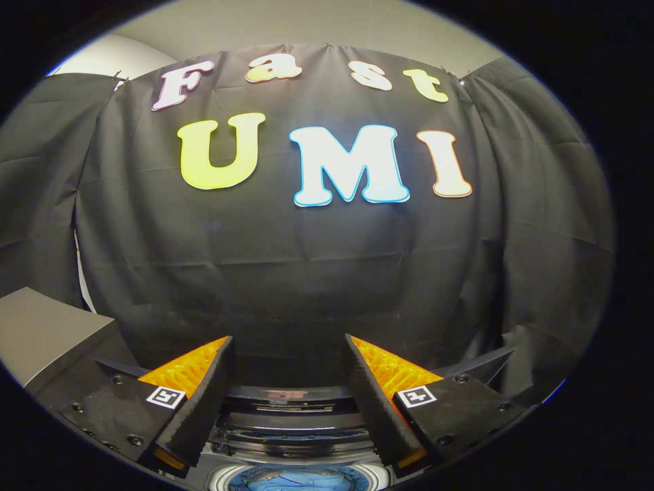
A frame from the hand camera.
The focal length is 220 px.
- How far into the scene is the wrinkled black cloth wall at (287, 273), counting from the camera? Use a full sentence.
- The wrinkled black cloth wall at (287, 273) lies at roughly 67.3 cm from the camera.
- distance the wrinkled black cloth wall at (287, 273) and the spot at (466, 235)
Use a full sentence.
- The distance separating the wrinkled black cloth wall at (287, 273) and the spot at (466, 235) is roughly 63.9 cm.
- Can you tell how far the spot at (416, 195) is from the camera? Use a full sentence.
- Seen from the camera, the spot at (416, 195) lies at a depth of 66.1 cm.
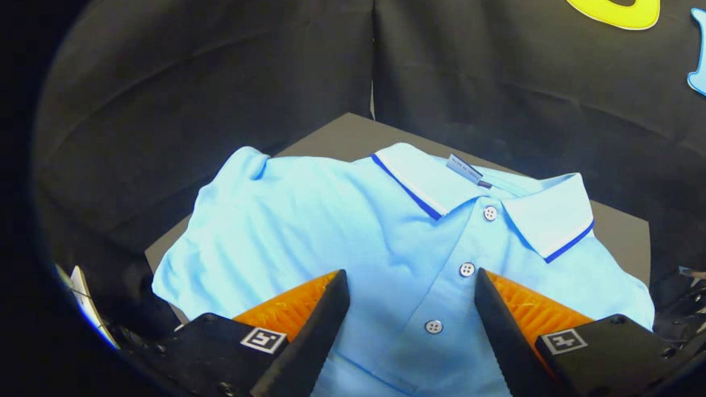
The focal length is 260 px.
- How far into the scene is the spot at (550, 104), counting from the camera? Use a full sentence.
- The spot at (550, 104) lies at roughly 50.7 cm from the camera.
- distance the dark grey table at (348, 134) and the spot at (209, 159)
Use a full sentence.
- The distance separating the dark grey table at (348, 134) and the spot at (209, 159) is roughly 46.2 cm.
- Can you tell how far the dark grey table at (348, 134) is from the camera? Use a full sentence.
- Seen from the camera, the dark grey table at (348, 134) lies at a depth of 34.2 cm.
